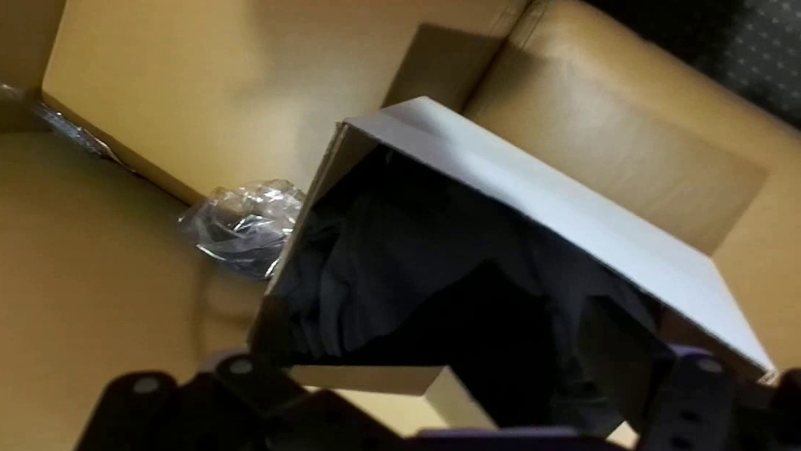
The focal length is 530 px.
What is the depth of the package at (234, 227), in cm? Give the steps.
True size: about 12.2 cm
Opposite edges: (220, 260), (256, 182)
Apparent size = sqrt((256 - 220)^2 + (260 - 182)^2) = 86 px
Depth = focal length * true size / apparent size = 530 * 12.2 / 86 = 75.2 cm
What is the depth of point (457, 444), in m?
0.10
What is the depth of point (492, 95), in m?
0.68
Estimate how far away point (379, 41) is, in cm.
66.6
